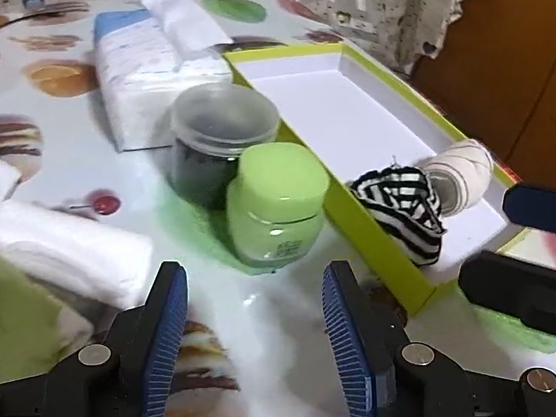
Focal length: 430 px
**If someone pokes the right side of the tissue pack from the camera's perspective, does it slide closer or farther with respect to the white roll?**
Closer

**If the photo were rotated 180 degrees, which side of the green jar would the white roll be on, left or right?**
Right

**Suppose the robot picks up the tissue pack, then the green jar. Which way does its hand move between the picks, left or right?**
Right

